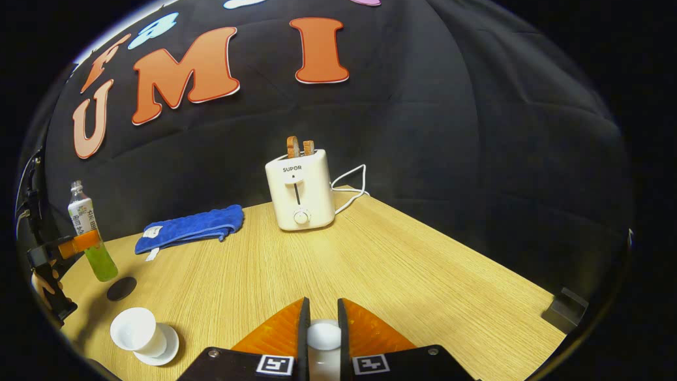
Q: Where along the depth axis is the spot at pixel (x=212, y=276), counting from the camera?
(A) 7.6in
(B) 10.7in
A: (B) 10.7in
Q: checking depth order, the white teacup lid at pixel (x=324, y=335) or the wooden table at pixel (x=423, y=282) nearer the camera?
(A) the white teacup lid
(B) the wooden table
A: (A) the white teacup lid
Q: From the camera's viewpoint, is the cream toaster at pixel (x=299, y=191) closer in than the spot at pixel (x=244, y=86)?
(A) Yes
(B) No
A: (A) Yes
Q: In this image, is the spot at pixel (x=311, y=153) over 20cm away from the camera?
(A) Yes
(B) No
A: (A) Yes
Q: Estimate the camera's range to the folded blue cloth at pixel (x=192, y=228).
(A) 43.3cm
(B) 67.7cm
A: (A) 43.3cm
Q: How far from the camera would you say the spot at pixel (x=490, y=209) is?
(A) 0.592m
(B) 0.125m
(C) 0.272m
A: (A) 0.592m
